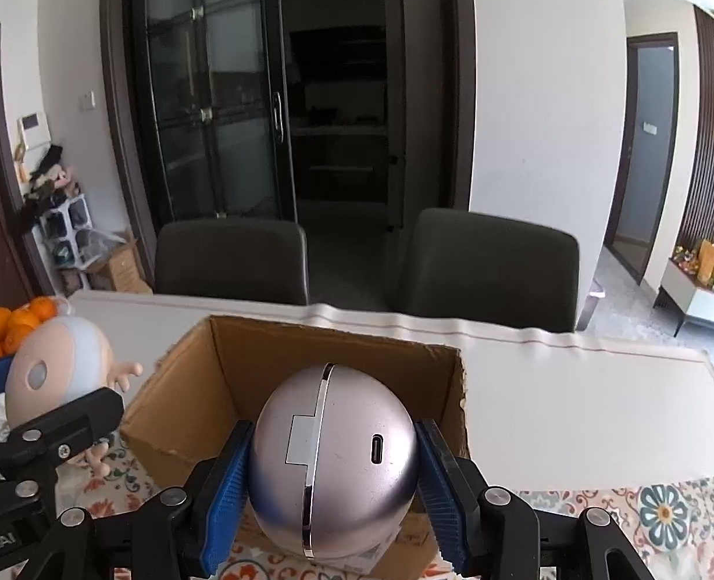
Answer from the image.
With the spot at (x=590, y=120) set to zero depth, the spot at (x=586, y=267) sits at 12.0 inches.
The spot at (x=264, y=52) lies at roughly 46.8 inches from the camera.
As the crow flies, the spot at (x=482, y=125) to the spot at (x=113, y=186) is 66.6 inches.
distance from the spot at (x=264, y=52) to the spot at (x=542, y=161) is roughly 45.1 inches
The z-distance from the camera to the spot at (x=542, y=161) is 45.3 inches.
